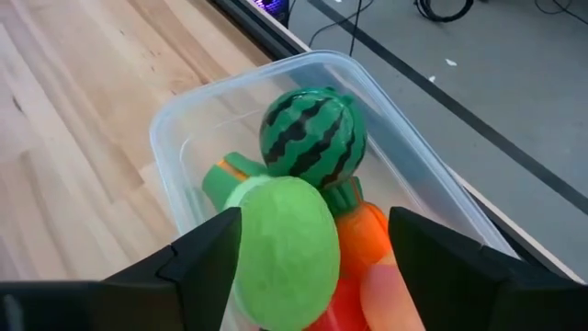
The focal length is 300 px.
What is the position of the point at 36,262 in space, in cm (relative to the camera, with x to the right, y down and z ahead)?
(-16.9, 6.2, 19.6)

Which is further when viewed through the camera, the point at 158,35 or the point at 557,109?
the point at 557,109

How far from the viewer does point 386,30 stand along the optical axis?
1575mm

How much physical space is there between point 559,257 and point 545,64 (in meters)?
1.04

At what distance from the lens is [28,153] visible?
0.763ft

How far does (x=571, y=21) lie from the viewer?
172.0 centimetres

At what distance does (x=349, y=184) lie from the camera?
17.8cm

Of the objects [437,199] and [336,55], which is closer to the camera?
[437,199]

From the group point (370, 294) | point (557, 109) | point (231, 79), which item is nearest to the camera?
point (370, 294)

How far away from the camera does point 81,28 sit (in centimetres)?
30.1

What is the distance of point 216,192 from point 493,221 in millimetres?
197

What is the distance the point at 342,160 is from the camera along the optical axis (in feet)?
0.52

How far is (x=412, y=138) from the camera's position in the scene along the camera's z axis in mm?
164

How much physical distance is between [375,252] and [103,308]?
151 millimetres

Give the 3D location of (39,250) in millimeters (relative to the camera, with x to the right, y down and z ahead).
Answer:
(-170, 55, 199)

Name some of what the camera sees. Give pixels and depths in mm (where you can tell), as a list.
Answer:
- orange carrot [362,233]: 174 mm
- clear tupperware [175,129]

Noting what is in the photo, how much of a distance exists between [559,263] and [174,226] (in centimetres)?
27.1

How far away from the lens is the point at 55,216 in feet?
0.69
